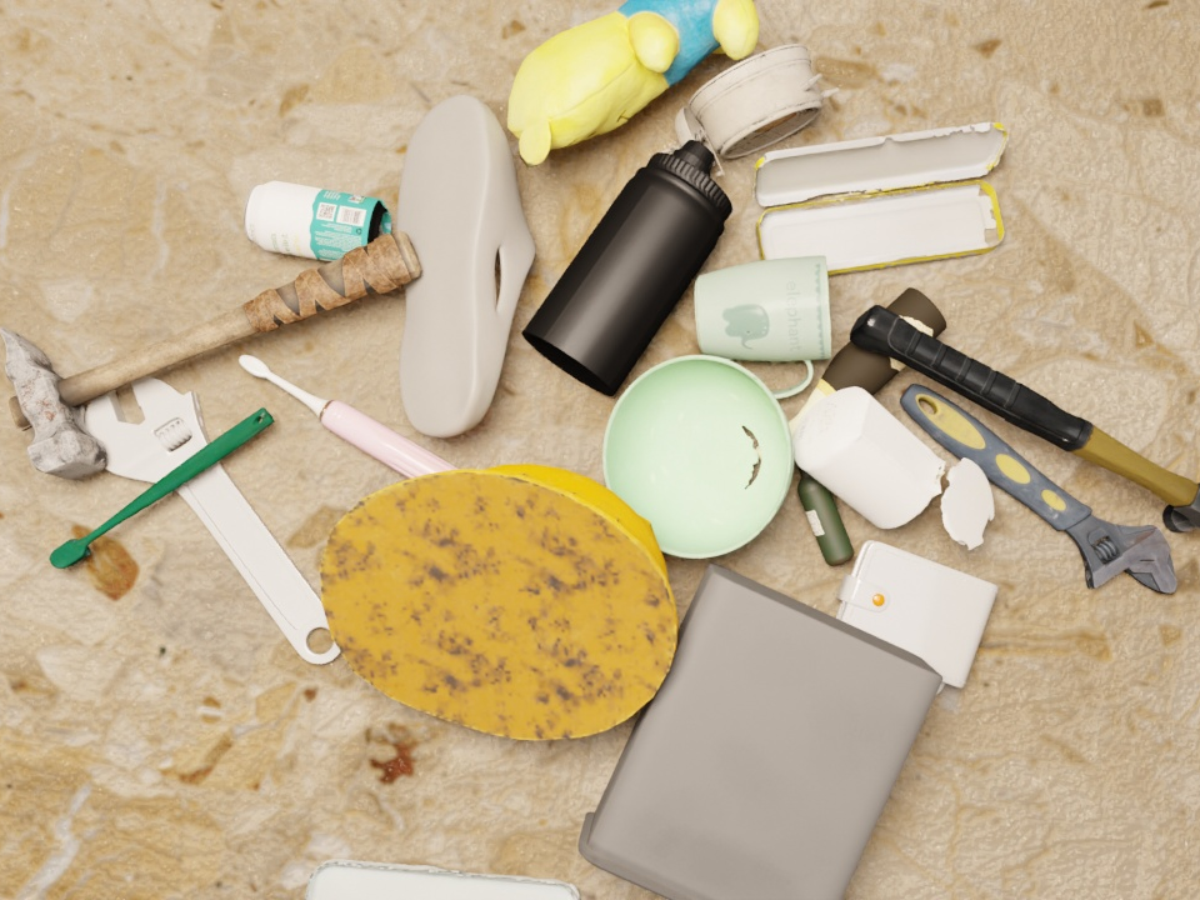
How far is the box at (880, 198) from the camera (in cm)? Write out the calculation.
Opposite edges: (755, 228), (997, 197)
Real span parallel to the image plane ≈ 20.0 cm
Span in pixels = sqrt((997 - 755)^2 + (228 - 197)^2) = 244 px
Focal length ≈ 1150 px
Distance = focal length * real span / span in pixels = 1150 * 20.0 / 244 = 94.3 cm
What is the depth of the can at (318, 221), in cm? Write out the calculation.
Opposite edges: (246, 206), (391, 230)
Real span parallel to the image plane ≈ 11.6 cm
Span in pixels = sqrt((391 - 246)^2 + (230 - 206)^2) = 147 px
Distance = focal length * real span / span in pixels = 1150 * 11.6 / 147 = 90.7 cm
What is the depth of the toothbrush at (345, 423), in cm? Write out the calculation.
Opposite edges: (240, 356), (435, 473)
Real span parallel to the image plane ≈ 17.8 cm
Span in pixels = sqrt((435 - 240)^2 + (473 - 356)^2) = 227 px
Distance = focal length * real span / span in pixels = 1150 * 17.8 / 227 = 90.2 cm
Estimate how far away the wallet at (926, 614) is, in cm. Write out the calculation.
Opposite edges: (842, 586), (982, 638)
Real span parallel to the image plane ≈ 11.8 cm
Span in pixels = sqrt((982 - 842)^2 + (638 - 586)^2) = 149 px
Distance = focal length * real span / span in pixels = 1150 * 11.8 / 149 = 91.1 cm
